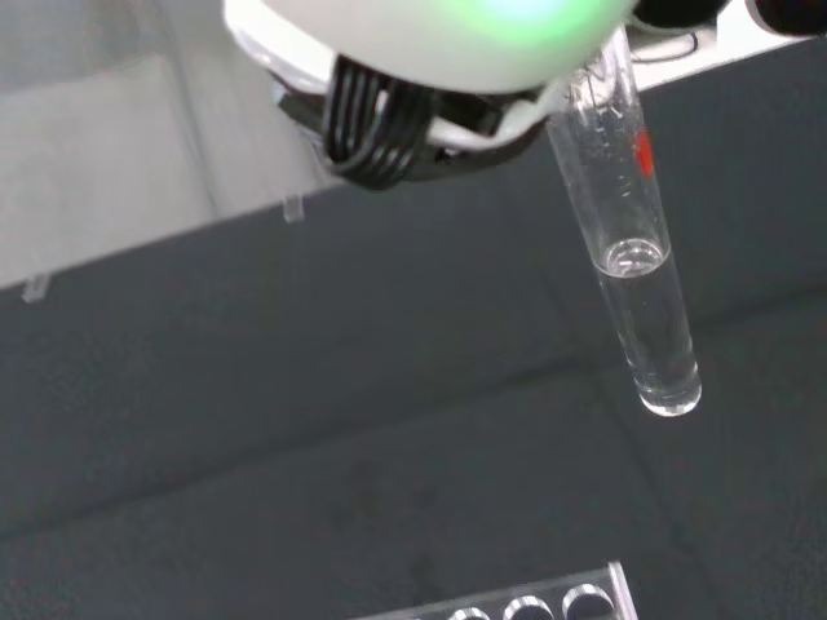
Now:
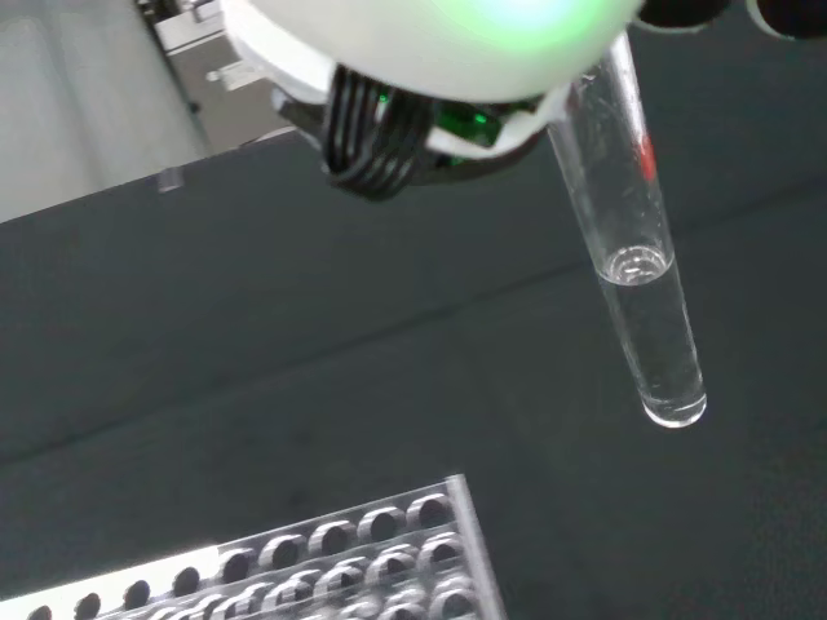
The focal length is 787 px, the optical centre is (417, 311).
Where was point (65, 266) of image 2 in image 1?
[185, 297]
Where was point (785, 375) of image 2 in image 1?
out of view
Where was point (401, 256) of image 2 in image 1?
[539, 300]
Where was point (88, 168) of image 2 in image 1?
[208, 199]
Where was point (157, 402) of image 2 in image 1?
[272, 448]
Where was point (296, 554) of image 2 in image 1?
out of view
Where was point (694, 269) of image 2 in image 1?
out of view
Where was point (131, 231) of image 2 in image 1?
[252, 263]
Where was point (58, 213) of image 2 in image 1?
[181, 242]
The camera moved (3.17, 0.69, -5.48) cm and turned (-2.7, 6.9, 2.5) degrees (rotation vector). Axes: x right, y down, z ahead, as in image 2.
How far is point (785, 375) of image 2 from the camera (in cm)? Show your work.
In image 1: out of view, so can't triangulate
Depth by eye ≈ 48.1 cm
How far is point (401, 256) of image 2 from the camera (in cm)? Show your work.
In image 1: (539, 300)
Lens distortion: small
With the camera's turn undone = (539, 300) rotated by (2.7, -6.9, -2.5) degrees = (442, 260)
Parallax in x = 442 − 401 = 41 px
Pixels from centre = 442 − 417 = 25 px
Depth = (focal length × move right − pixels from centre × move ahead) / parallax = (787 × 3.17 − 25 × (-5.48)) / 41 = (2494.79 − (-137)) / 41 = 2631.79 / 41 = 64.2 cm
